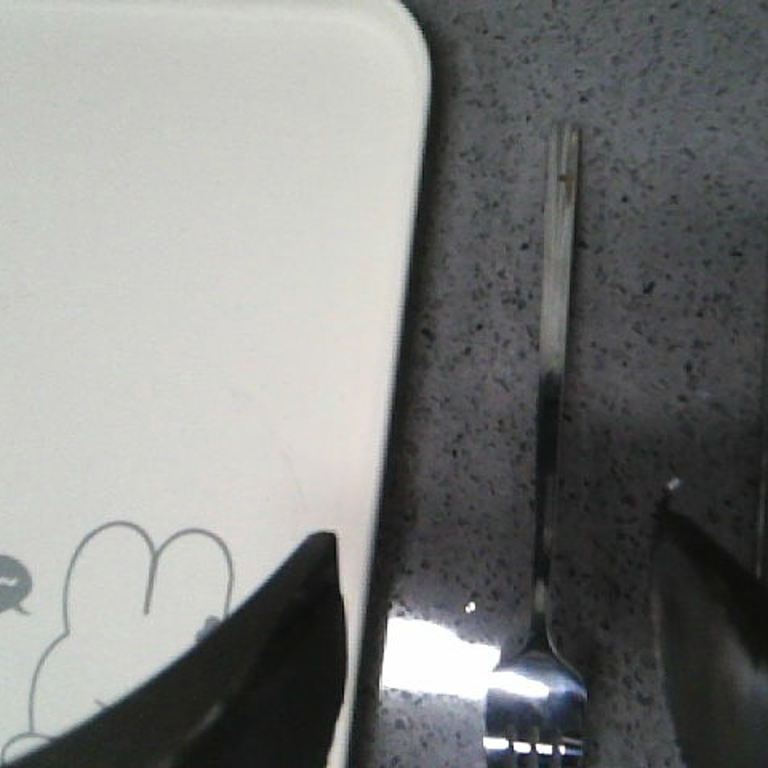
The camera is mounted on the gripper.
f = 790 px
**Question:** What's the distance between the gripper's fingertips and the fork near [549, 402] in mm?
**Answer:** 98

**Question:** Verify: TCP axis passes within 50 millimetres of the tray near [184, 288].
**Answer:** no

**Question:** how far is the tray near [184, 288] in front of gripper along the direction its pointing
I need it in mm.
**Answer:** 121

